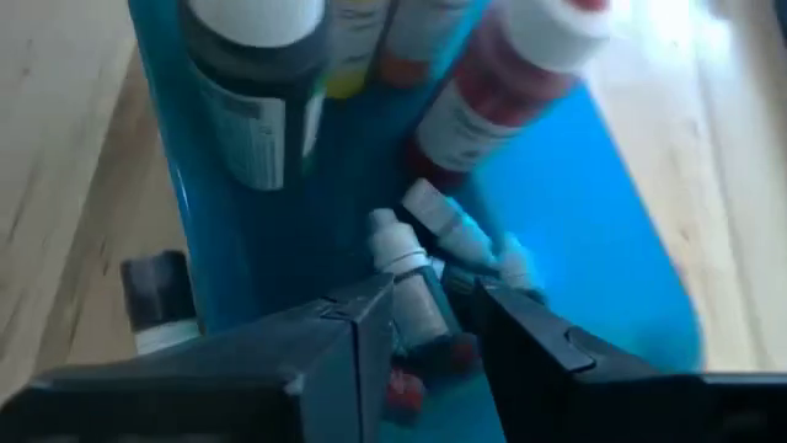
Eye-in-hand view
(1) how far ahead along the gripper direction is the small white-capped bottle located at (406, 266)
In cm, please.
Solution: 2.0 cm.
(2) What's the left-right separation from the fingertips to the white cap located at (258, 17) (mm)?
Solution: 38 mm to the left.
